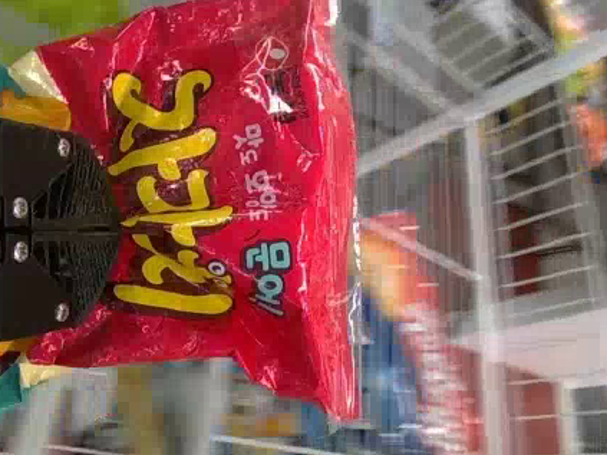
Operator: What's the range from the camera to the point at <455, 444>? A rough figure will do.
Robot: 41 cm
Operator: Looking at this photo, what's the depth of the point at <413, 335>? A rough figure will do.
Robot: 42 cm
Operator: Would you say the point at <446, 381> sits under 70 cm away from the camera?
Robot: Yes
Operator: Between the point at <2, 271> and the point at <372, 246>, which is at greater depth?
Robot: The point at <372, 246>
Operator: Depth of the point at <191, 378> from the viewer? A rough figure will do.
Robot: 45 cm
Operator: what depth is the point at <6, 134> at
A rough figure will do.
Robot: 12 cm
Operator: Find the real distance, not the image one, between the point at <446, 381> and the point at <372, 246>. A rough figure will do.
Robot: 12 cm
